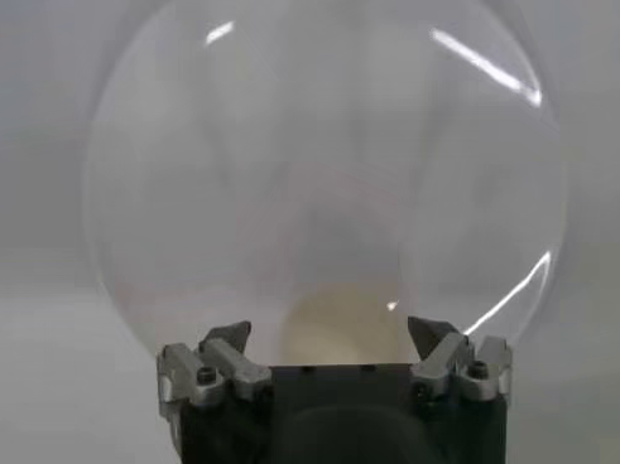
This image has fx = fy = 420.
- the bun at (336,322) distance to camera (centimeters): 29.4
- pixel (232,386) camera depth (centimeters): 15.0
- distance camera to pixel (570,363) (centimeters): 29.8
